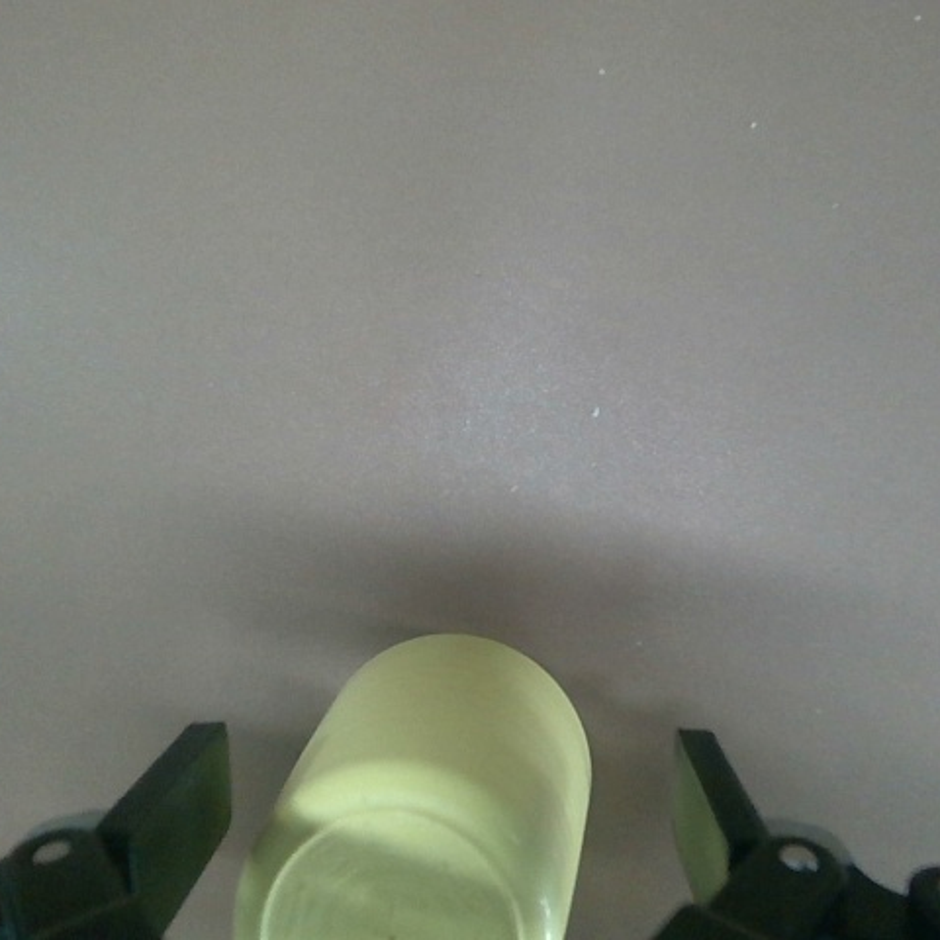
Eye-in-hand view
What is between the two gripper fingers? A yellow cup
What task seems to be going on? The robot seems to be picking up or putting down a yellow cup.
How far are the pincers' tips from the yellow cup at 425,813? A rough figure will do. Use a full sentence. The gap between the jaw tips and the yellow cup at 425,813 is about 4 cm.
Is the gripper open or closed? Open
